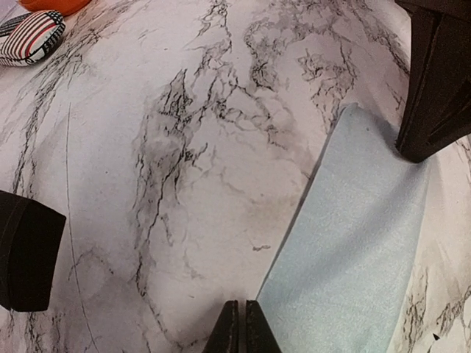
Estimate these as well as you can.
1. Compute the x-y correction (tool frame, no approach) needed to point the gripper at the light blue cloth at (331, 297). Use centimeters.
right 3.9 cm, then up 0.0 cm
